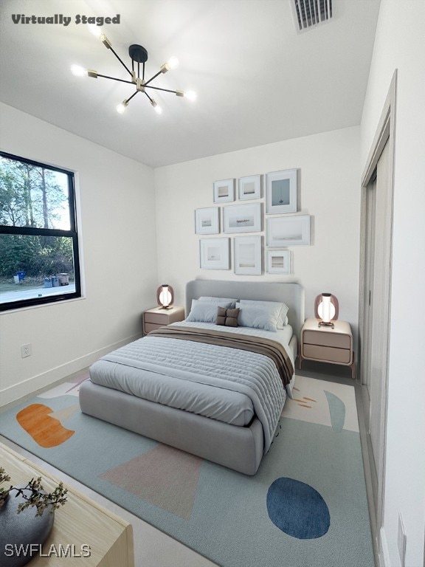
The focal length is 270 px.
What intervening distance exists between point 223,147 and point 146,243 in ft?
5.99

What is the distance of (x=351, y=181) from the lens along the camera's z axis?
123 inches

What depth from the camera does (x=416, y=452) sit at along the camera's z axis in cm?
81

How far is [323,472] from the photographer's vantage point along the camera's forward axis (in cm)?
172

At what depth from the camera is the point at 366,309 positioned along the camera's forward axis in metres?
2.72

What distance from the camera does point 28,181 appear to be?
279cm

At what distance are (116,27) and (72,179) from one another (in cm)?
194

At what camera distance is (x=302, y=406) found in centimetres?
246

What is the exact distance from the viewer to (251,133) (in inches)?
126

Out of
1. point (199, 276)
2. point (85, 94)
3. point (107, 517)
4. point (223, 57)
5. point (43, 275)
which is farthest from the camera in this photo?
point (199, 276)

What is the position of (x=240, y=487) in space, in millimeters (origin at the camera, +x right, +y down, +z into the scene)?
(173, 1240, 1623)

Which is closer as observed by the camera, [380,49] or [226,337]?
[380,49]

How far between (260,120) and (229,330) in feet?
7.61

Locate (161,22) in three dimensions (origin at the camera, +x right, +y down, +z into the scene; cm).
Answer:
(-32, -161, 165)

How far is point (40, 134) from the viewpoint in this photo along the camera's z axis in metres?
2.79

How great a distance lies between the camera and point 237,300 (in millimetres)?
3652

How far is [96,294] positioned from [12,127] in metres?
1.93

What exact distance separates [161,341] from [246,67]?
2.48 m

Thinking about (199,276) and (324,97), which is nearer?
(324,97)

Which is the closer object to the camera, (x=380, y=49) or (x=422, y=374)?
(x=422, y=374)

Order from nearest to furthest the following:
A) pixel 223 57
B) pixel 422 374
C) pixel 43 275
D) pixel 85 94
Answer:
pixel 422 374
pixel 223 57
pixel 85 94
pixel 43 275

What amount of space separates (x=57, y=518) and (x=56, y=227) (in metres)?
2.81

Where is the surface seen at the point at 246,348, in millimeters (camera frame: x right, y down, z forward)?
(311, 605, 2473)
